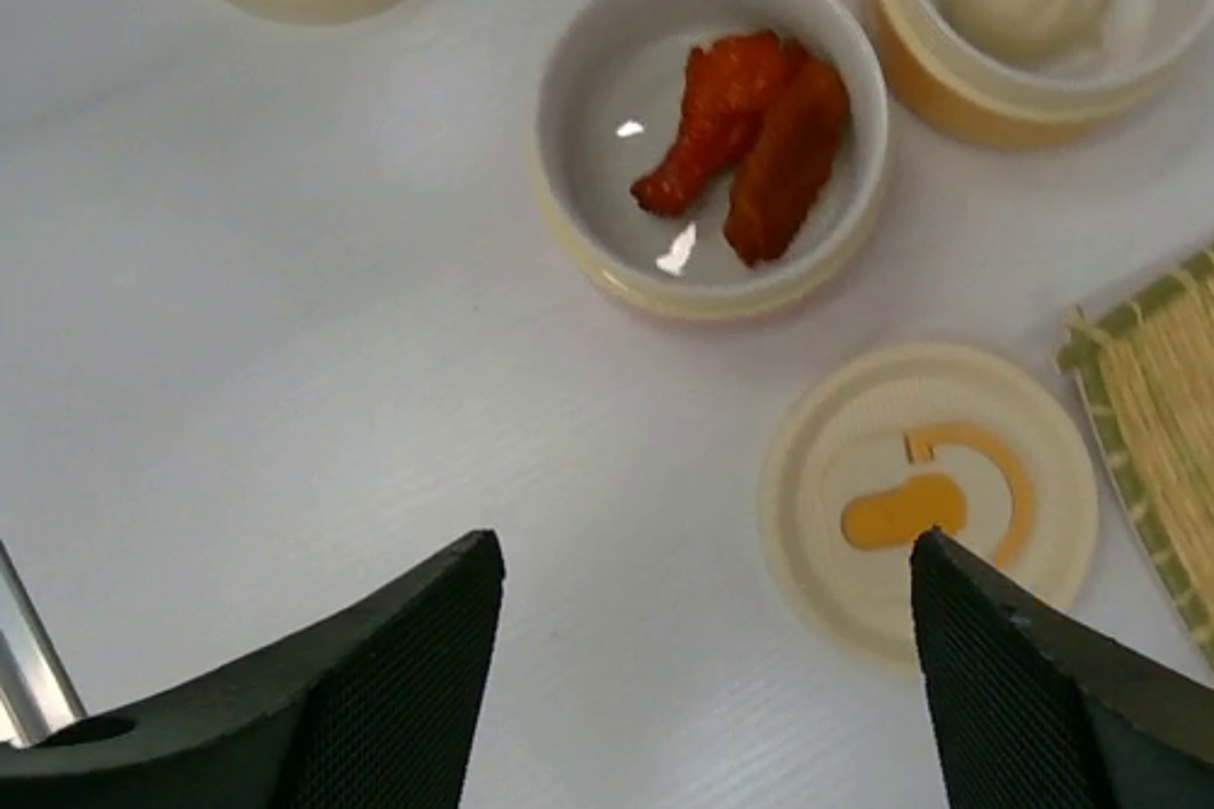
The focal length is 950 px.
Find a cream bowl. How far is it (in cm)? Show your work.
Position in the image: (609, 100)
Endpoints: (534, 134), (888, 134)
Apparent size = 888 - 534 = 354 px
Actual size ≈ 10.8 cm
Distance = focal length · actual size / apparent size = 950 · 10.8 / 354 = 29.0 cm
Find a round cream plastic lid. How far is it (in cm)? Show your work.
Position in the image: (926, 437)
Endpoints: (769, 560), (1078, 438)
Apparent size = √((1078 - 769)² + (560 - 438)²) = 332 px
Actual size ≈ 11.3 cm
Distance = focal length · actual size / apparent size = 950 · 11.3 / 332 = 32.3 cm
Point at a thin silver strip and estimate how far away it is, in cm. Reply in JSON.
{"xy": [10, 691], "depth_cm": 32.5}
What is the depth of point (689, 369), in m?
0.34
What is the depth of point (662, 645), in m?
0.33
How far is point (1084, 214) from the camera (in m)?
0.34
